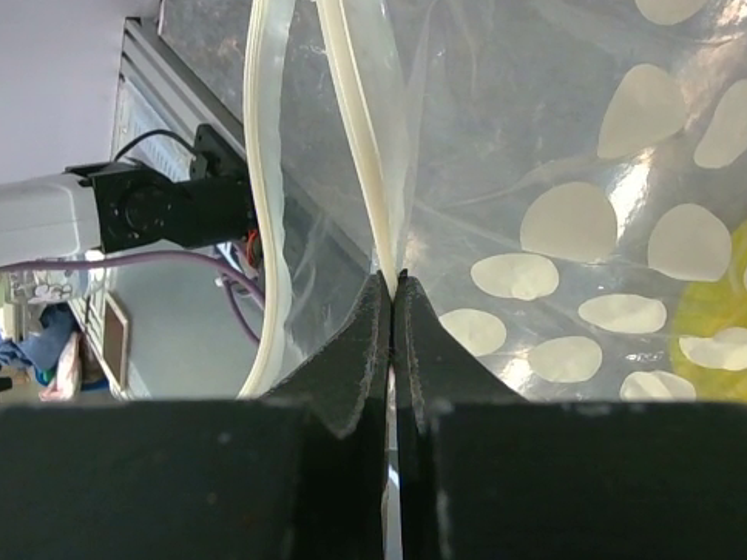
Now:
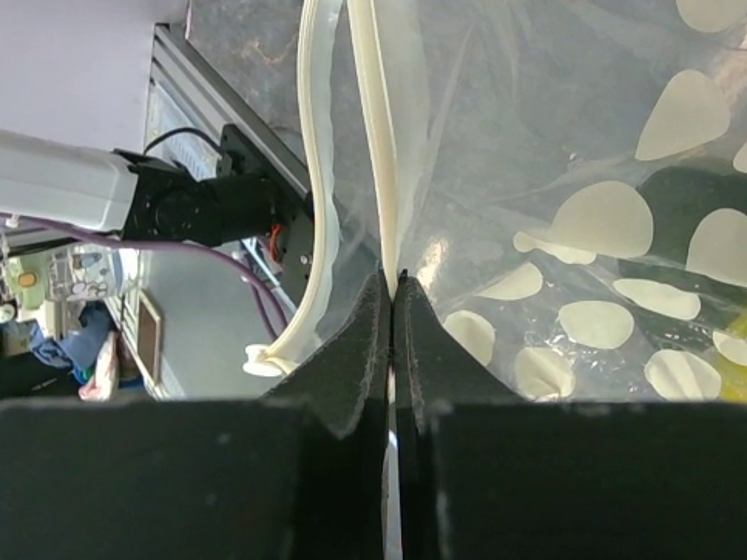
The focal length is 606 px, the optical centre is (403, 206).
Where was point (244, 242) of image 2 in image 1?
[218, 247]
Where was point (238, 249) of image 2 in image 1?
[212, 252]
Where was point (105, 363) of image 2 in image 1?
[67, 365]
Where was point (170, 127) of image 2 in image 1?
[141, 126]
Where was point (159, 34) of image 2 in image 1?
[130, 29]
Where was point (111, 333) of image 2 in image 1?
[74, 335]
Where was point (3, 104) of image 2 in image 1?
out of view
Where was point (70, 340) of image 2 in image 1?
[30, 341]
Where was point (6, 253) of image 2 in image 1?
out of view
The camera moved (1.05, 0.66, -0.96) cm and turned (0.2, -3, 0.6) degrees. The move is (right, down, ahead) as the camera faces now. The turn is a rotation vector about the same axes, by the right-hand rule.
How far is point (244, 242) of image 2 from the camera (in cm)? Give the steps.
Match in image 1: (218, 247)
Lens distortion: small
With the camera's turn undone = (218, 247) rotated by (-0.2, 3, -0.6) degrees = (253, 250)
Shift in x = 253 - 244 = 9 px, too small to triangulate
Depth by eye ≈ 65.6 cm
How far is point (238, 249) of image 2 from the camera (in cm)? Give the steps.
Match in image 1: (212, 252)
Lens distortion: small
With the camera's turn undone = (212, 252) rotated by (-0.2, 3, -0.6) degrees = (247, 255)
Shift in x = 247 - 238 = 9 px, too small to triangulate
Depth by eye ≈ 67.0 cm
